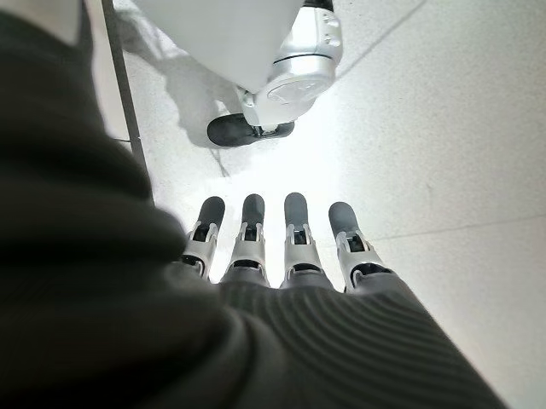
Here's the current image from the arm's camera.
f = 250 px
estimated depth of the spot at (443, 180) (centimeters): 50.1
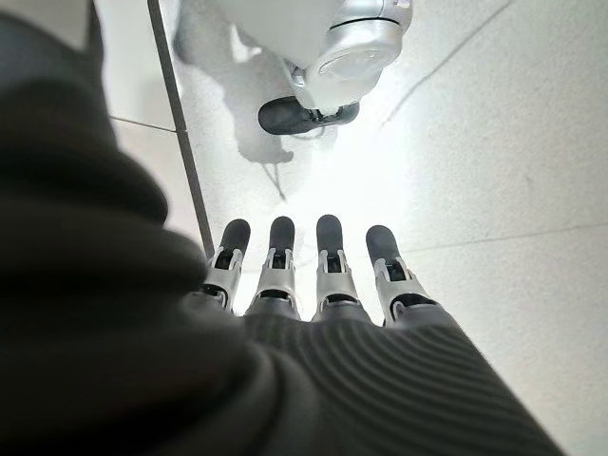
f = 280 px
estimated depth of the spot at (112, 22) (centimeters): 33.7
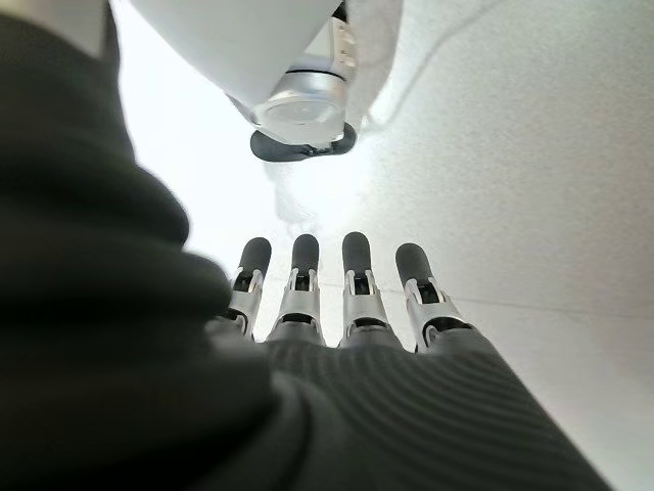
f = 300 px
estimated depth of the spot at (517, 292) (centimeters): 52.2
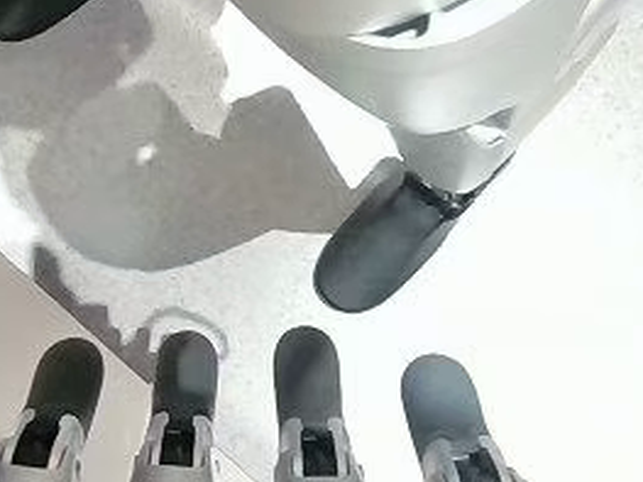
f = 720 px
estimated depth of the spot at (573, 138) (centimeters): 54.3
